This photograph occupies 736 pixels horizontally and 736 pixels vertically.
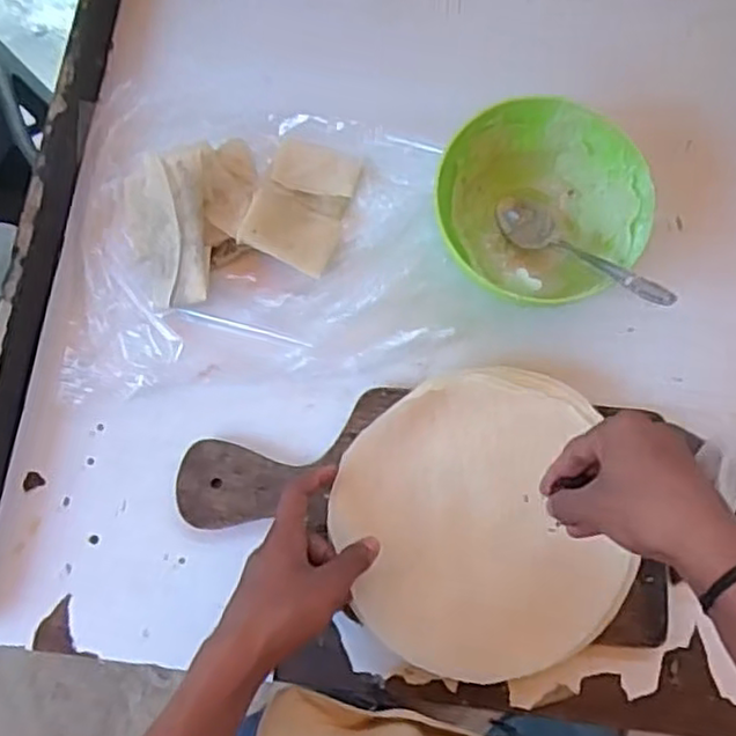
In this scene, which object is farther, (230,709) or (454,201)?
(454,201)

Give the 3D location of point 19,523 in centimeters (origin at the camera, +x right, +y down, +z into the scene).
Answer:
(-25.6, 11.4, 56.6)

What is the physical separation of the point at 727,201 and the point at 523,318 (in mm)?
192

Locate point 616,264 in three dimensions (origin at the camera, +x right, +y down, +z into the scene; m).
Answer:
(0.174, -0.073, 0.542)

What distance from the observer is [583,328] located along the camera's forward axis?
0.59 meters

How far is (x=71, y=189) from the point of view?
1.987ft

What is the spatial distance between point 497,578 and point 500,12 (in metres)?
0.46

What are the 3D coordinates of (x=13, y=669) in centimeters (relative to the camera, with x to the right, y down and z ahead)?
(-56.6, 48.1, 123.2)

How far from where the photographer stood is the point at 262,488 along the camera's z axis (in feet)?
1.80

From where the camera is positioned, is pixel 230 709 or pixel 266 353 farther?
pixel 266 353

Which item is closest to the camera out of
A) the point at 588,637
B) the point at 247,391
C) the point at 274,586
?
the point at 274,586

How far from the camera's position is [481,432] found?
0.55 meters

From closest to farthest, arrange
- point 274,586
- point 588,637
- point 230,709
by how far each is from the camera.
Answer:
1. point 230,709
2. point 274,586
3. point 588,637

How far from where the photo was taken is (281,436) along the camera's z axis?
57.1 cm

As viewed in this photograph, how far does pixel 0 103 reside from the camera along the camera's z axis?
973mm

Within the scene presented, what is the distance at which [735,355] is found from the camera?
0.58 meters

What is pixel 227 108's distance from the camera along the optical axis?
2.062 ft

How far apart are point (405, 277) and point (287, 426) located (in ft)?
0.47

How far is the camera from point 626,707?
0.53 m

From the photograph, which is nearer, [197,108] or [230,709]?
[230,709]

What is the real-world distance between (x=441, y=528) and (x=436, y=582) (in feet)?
0.12

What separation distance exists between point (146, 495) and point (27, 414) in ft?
0.38

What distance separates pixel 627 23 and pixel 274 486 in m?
0.48
